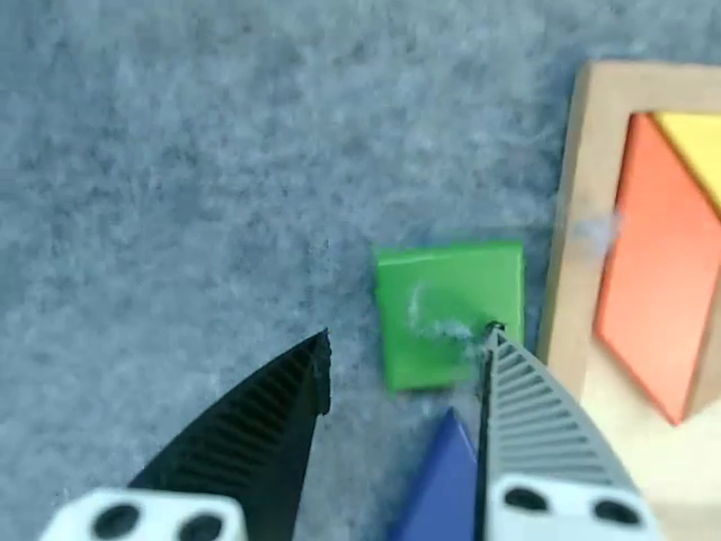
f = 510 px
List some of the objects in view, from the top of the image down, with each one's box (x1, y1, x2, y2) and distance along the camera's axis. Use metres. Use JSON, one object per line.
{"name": "wooden puzzle tray", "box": [538, 61, 721, 540], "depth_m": 0.120}
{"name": "yellow puzzle block", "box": [655, 112, 721, 211], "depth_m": 0.108}
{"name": "orange parallelogram block", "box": [595, 114, 721, 424], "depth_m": 0.116}
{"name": "green square block", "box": [376, 241, 524, 391], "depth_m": 0.118}
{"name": "blue triangle block", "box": [389, 408, 478, 541], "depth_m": 0.133}

